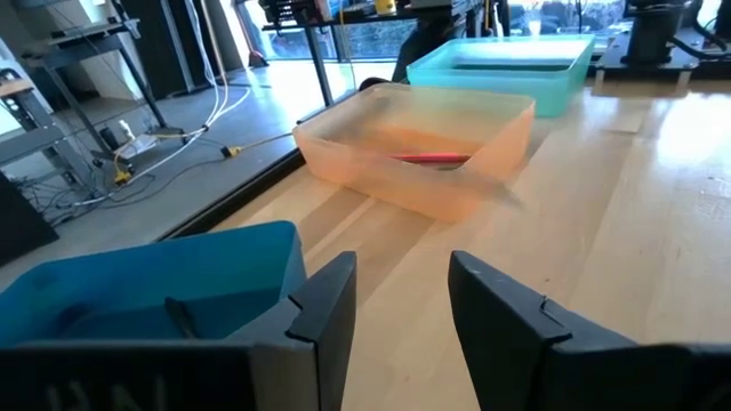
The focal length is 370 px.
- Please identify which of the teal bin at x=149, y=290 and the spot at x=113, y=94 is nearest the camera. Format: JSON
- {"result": "teal bin at x=149, y=290"}
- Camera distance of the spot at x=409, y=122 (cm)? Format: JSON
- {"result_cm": 58.9}
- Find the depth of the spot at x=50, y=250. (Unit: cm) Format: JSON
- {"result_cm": 230.2}
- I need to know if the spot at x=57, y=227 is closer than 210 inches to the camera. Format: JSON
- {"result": true}
